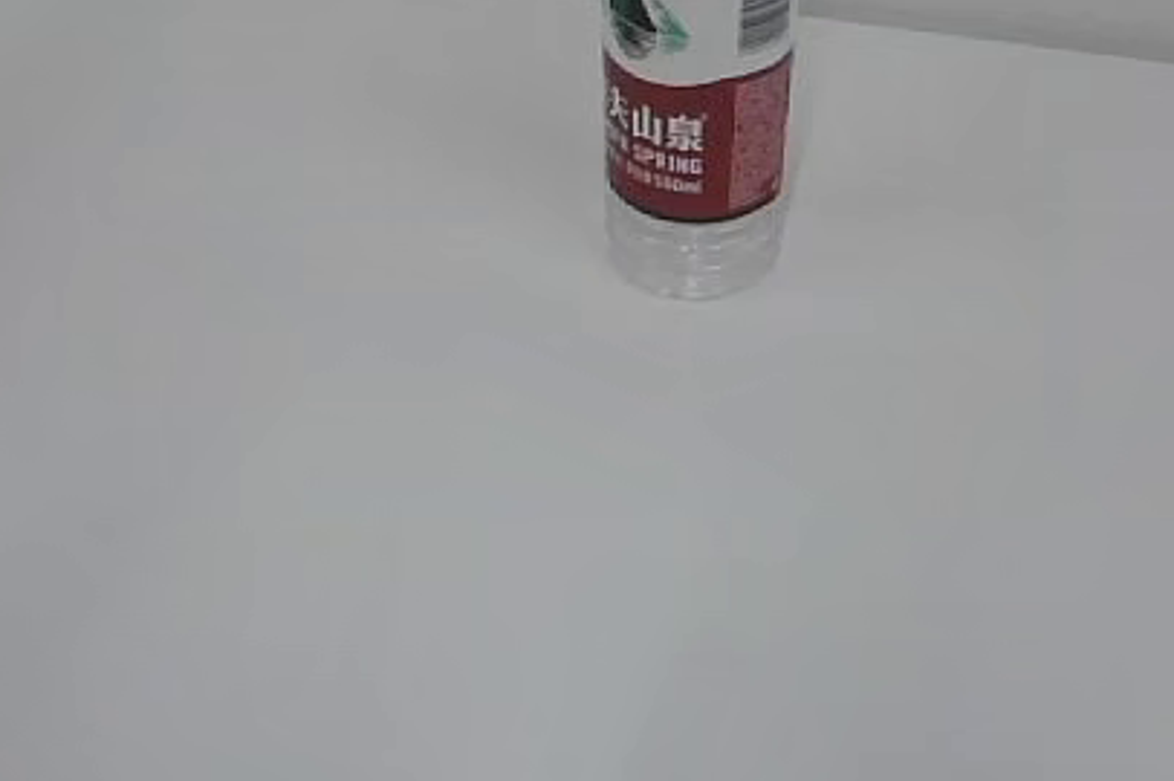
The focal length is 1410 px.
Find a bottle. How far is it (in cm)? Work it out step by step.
Position in the image: (695, 33)
Endpoints: (608, 131), (785, 131)
Apparent size = 785 − 608 = 177 px
Real size ≈ 5.7 cm
Depth = focal length × real size ÷ apparent size = 1410 × 5.7 ÷ 177 = 45.4 cm
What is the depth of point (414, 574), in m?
0.42
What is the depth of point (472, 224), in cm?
52.5
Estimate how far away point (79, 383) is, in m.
0.47
